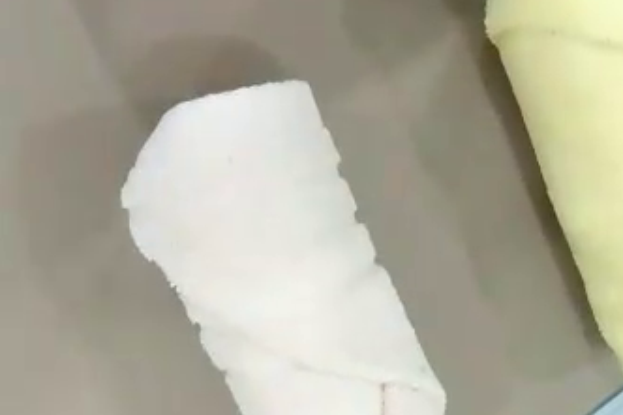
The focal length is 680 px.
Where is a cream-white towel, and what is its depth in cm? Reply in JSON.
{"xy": [286, 305], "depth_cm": 22.1}
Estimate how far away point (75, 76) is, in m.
0.24
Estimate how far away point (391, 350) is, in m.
0.24
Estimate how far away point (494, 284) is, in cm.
32.8
